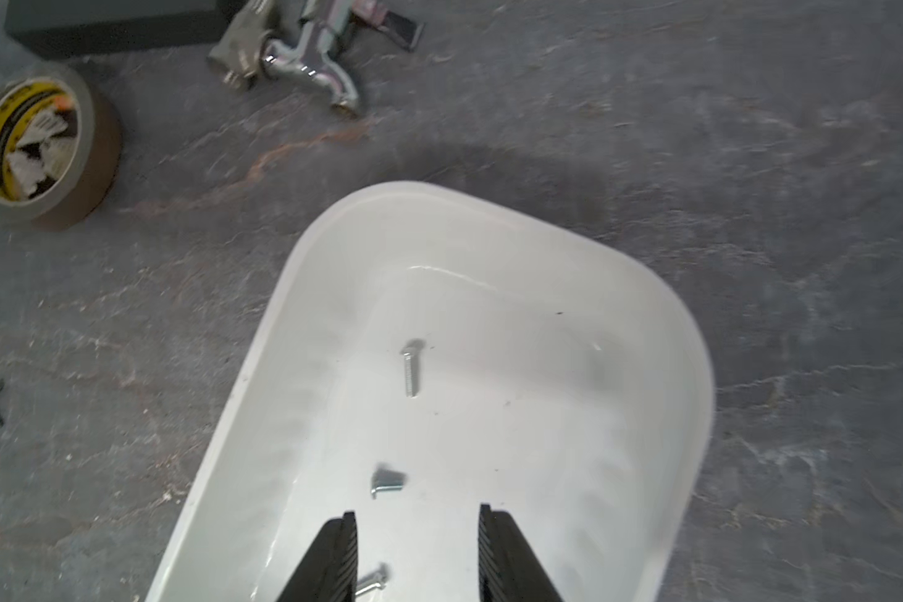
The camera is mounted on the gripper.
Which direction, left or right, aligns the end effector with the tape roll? left
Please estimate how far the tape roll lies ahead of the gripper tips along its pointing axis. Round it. approx. 9 inches
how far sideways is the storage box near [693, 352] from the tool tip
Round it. right: 4 inches
